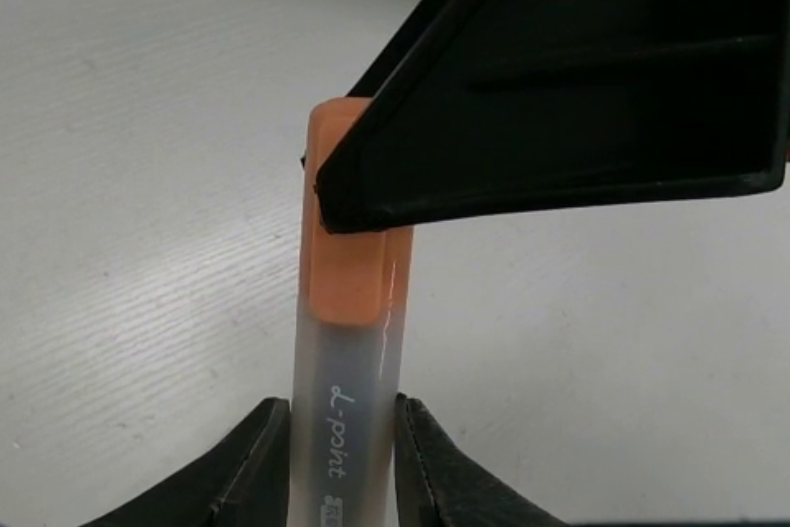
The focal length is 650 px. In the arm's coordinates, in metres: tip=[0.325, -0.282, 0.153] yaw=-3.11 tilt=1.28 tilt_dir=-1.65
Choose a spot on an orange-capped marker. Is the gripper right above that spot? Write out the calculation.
Orange-capped marker: pixel (349, 358)
Going straight down, the gripper lands at: (341, 412)
Offset right in the image: about -0.003 m
Offset up in the image: about 0.008 m
Image right, in the arm's axes = (cos(yaw), sin(yaw)) = (cos(-3.11), sin(-3.11)) = (-1.000, -0.032)
Image up, in the arm's axes = (-sin(yaw), cos(yaw)) = (0.032, -1.000)
Move = offset right * image right + offset up * image up = -0.003 * (-1.000, -0.032) + 0.008 * (0.032, -1.000) = (0.003, -0.008) m
New position = tip + move = (0.325, -0.282) + (0.003, -0.008) = (0.328, -0.290) m
Distance to move = sqrt(0.003^2 + (-0.008)^2) = 0.009 m
Lined up (within 0.02 m)? 0.009 < 0.02, so yes
